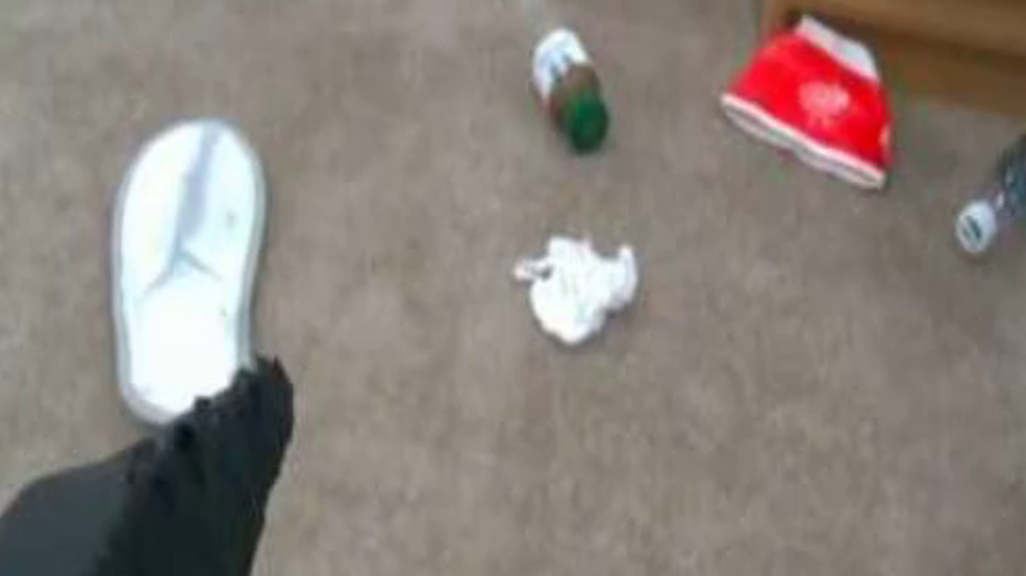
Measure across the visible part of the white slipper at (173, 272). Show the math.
Physical size: about 10.0 cm
Edge pixels: (112, 272), (256, 272)
Size in pixels = 256 - 112 = 144 px
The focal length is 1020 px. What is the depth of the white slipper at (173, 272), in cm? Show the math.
Depth = focal length * physical size / size in pixels = 1020 * 10.0 / 144 = 70.8 cm
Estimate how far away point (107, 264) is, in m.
0.77
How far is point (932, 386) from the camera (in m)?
0.81
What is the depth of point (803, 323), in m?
0.83
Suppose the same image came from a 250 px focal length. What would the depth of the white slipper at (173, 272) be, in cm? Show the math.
Depth = focal length * physical size / size in pixels = 250 * 10.0 / 144 = 17.4 cm
